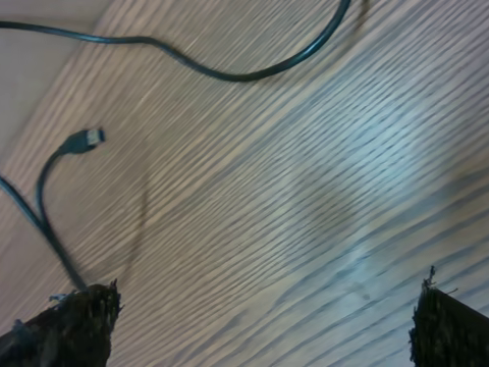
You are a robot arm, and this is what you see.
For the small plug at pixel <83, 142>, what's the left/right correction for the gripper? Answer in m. 0.161 metres to the left
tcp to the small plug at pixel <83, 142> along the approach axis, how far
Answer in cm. Approximately 19.7 centimetres
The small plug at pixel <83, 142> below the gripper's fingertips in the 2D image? No
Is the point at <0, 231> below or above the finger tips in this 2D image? Above
